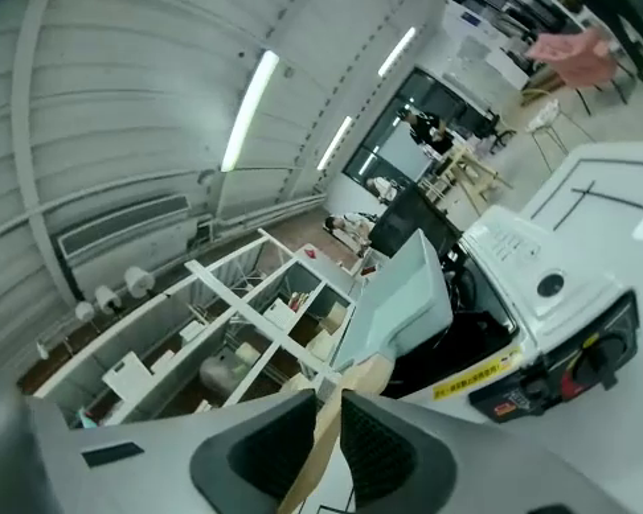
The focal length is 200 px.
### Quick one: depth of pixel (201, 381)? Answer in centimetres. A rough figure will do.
It's roughly 106 centimetres from the lens.

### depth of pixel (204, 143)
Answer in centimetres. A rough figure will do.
Approximately 190 centimetres.

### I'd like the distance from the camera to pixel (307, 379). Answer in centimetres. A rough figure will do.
Depth: 121 centimetres.

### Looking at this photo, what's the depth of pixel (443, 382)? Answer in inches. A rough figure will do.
That's 5 inches.

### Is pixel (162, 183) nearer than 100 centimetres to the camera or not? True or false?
False

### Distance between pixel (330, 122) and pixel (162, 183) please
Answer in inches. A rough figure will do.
Close to 122 inches.

